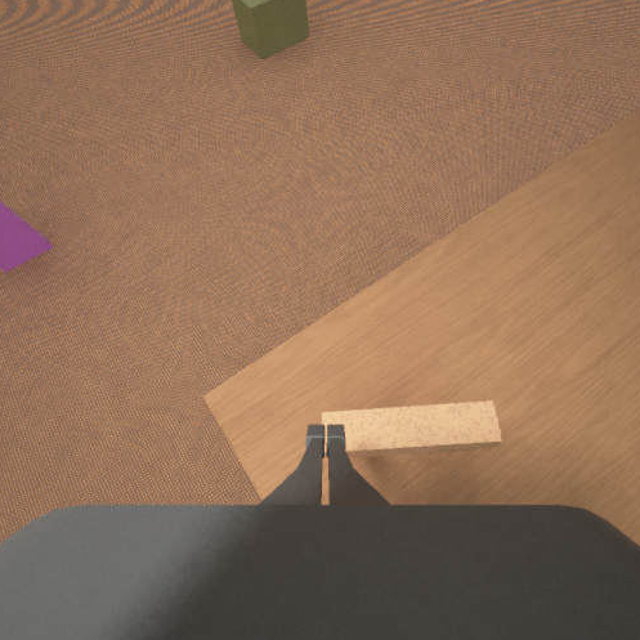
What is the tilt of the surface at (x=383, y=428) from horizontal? 0 deg
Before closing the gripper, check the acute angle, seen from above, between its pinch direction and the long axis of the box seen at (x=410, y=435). 3 deg
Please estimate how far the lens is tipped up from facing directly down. 27 deg
